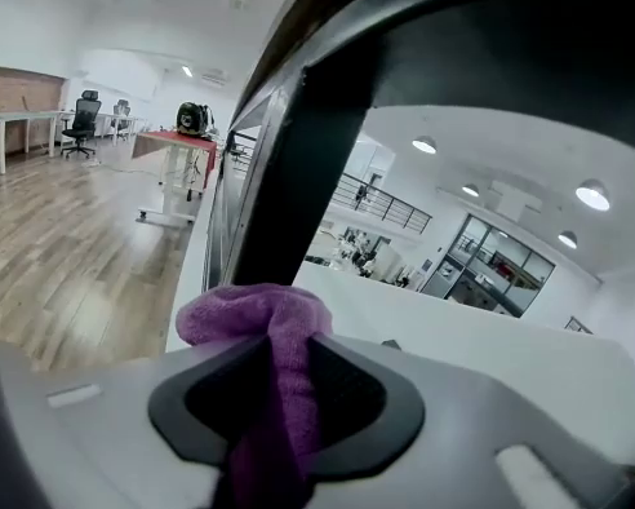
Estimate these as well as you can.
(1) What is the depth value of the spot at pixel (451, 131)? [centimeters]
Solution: roughly 402.6 centimeters
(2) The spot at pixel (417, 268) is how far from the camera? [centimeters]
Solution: roughly 724.5 centimeters
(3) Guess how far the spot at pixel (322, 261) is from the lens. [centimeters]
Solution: roughly 619.6 centimeters
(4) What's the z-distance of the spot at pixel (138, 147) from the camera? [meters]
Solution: roughly 1.010 meters
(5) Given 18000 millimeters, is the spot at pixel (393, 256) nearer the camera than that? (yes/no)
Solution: yes
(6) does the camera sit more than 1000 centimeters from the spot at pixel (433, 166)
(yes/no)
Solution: no
